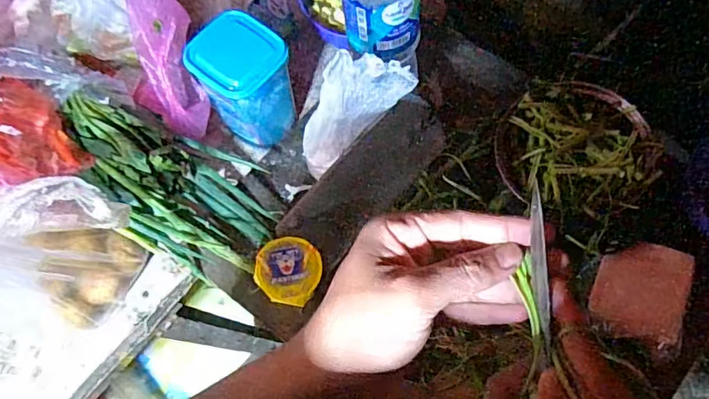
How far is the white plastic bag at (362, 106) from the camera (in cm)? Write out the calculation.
Edge pixels: (306, 164), (416, 62)
Physical size ≈ 16.2 cm
Size in pixels = sqrt((416 - 306)^2 + (164 - 62)^2) = 150 px
Focal length ≈ 510 px
Distance from the camera = focal length * physical size / size in pixels = 510 * 16.2 / 150 = 55.1 cm
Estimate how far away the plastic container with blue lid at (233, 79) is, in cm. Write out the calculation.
Edge pixels: (211, 20), (288, 132)
Physical size ≈ 17.5 cm
Size in pixels = sqrt((288 - 211)^2 + (132 - 20)^2) = 136 px
Distance from the camera = focal length * physical size / size in pixels = 510 * 17.5 / 136 = 65.6 cm
